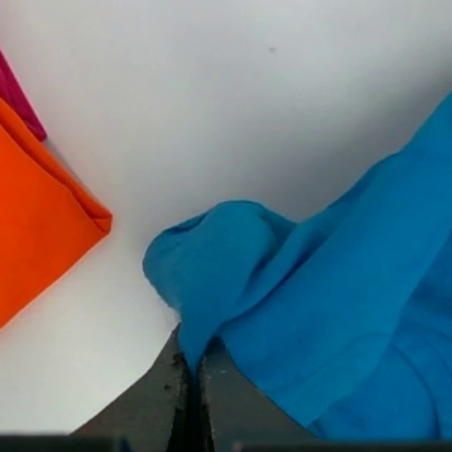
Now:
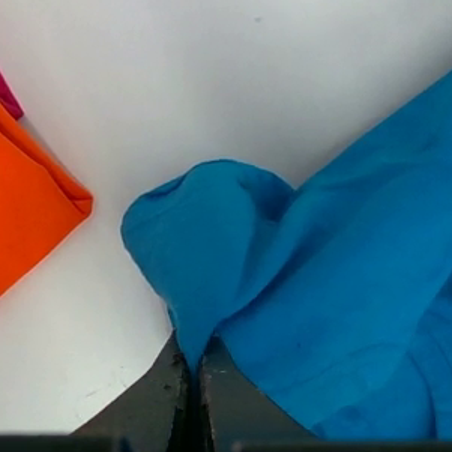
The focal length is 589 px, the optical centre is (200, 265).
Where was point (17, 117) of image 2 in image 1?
[41, 139]
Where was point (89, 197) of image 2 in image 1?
[108, 216]
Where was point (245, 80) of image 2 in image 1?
[259, 106]
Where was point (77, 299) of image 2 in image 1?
[95, 313]
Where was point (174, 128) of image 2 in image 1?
[191, 151]
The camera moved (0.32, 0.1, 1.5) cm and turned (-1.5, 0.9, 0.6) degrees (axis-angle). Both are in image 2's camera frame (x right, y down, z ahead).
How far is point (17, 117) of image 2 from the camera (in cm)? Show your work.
Same point in image 1: (41, 139)
Lens distortion: small
Without the rotation = (41, 139) rotated by (1.5, -0.9, -0.6) degrees = (29, 124)
Disparity in x = 29 - 17 = 12 px
Pixels from centre = 29 - 200 = -171 px
Depth = (focal length * move right - pixels from centre * move ahead) / disparity = (589 * 0.32 - (-171) * 1.5) / 12 = (188.48 - (-256.5)) / 12 = 444.98 / 12 = 37.1 cm
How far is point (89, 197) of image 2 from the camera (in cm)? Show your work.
Same point in image 1: (108, 216)
Lens distortion: small
Without the rotation = (108, 216) rotated by (1.5, -0.9, -0.6) degrees = (98, 201)
Disparity in x = 98 - 89 = 9 px, too small to triangulate
Estimated depth: about 36.4 cm
